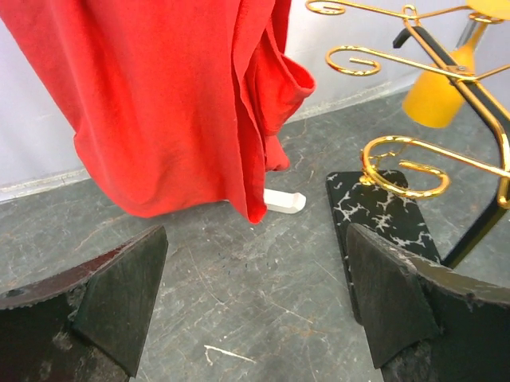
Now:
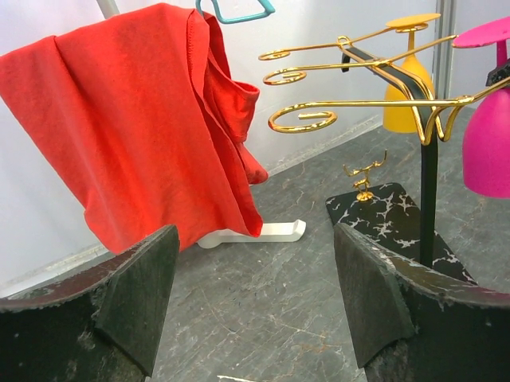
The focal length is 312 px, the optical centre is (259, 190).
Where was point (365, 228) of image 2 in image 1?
[364, 216]
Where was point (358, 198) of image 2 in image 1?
[361, 181]
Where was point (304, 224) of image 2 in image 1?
[304, 199]
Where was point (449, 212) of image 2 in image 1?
[442, 214]
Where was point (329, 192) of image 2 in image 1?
[330, 163]
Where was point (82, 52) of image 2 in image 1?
out of view
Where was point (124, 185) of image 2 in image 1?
[123, 137]
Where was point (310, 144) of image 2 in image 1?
[317, 101]
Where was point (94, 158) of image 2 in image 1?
[90, 101]
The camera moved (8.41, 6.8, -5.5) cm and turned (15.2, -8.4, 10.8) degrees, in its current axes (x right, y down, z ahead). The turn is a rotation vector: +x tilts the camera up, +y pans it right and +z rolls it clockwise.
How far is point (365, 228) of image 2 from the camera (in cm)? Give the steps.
In image 1: (364, 216)
Lens distortion: small
Corrected for the turn = (364, 216) rotated by (-15.2, 8.4, -10.8) degrees = (437, 280)
Parallax in x = 437 − 365 = 72 px
Pixels from centre = 437 − 259 = 178 px
Depth = (focal length × move right − pixels from centre × move ahead) / parallax = (312 × 8.41 − 178 × (-5.5)) / 72 = (2623.92 − (-979)) / 72 = 3602.92 / 72 = 50.0 cm
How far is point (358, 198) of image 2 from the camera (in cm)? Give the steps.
In image 1: (361, 181)
Lens distortion: small
Corrected for the turn = (361, 181) rotated by (-15.2, 8.4, -10.8) degrees = (422, 241)
Parallax in x = 422 − 358 = 64 px
Pixels from centre = 422 − 259 = 163 px
Depth = (focal length × move right − pixels from centre × move ahead) / parallax = (312 × 8.41 − 163 × (-5.5)) / 64 = (2623.92 − (-896.5)) / 64 = 3520.42 / 64 = 55.0 cm
